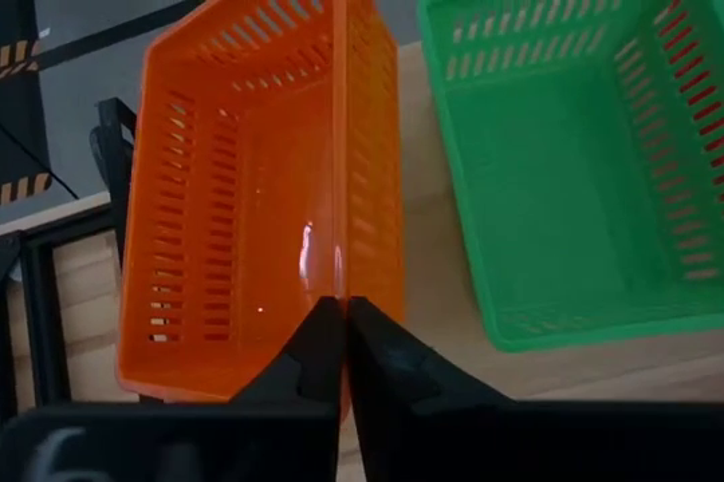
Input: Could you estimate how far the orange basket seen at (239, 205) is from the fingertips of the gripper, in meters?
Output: 0.160
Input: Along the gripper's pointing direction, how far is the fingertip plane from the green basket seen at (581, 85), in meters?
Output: 0.299
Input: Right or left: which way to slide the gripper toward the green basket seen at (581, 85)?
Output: right
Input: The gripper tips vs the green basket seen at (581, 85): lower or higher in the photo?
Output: lower
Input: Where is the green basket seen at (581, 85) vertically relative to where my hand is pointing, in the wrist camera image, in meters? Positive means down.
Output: -0.059
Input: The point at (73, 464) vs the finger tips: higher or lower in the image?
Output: lower
